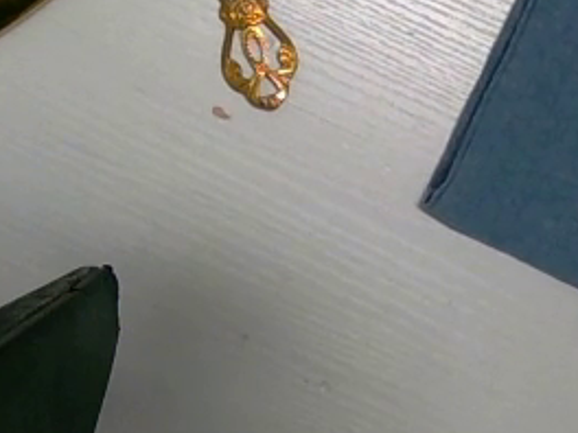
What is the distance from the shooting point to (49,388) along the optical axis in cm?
12.6

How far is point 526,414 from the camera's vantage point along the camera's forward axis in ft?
1.06

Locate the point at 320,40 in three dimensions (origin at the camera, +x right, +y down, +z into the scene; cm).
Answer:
(1.2, -6.1, 29.9)

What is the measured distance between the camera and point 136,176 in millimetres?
302

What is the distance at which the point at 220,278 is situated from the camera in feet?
1.01

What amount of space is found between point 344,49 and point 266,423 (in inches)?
5.42

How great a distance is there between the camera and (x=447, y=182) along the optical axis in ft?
1.00

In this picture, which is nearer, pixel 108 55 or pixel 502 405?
pixel 108 55

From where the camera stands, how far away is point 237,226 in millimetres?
306

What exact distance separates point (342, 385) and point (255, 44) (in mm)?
127

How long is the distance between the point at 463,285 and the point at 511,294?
0.02m

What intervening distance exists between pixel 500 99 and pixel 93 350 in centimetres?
20.1

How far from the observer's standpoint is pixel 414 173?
30.7 centimetres

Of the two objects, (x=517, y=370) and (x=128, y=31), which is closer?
(x=128, y=31)

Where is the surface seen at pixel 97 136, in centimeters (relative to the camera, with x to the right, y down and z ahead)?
(-6.4, -2.7, 30.0)

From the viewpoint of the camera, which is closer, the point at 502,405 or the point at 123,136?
the point at 123,136

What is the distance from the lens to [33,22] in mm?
294

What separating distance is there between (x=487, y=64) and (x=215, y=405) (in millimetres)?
157

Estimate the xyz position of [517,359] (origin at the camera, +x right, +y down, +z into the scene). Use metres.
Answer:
(0.087, 0.054, 0.318)

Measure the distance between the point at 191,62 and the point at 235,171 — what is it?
0.132 ft

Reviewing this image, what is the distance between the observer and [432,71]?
11.88 inches
